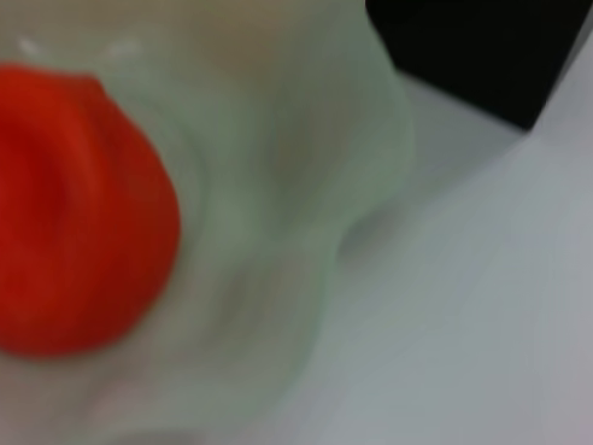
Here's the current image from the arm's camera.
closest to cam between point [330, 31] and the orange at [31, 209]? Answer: The orange at [31, 209]
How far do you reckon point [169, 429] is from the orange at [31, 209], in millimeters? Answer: 80 millimeters
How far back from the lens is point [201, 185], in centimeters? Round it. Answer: 27 centimeters
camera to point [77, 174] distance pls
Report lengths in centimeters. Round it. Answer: 21 centimeters
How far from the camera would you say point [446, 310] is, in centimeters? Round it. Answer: 25 centimeters
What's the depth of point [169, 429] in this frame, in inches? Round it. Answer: 9 inches
